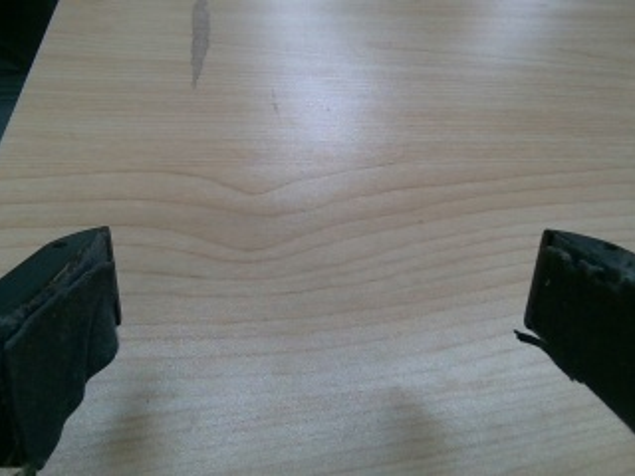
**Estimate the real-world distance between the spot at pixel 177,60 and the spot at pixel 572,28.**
~24.4 cm

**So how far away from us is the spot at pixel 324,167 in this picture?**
~16.7 cm

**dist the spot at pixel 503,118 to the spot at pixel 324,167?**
~9.7 cm

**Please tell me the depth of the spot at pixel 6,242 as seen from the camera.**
~12.3 cm

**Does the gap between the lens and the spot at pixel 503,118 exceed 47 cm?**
No

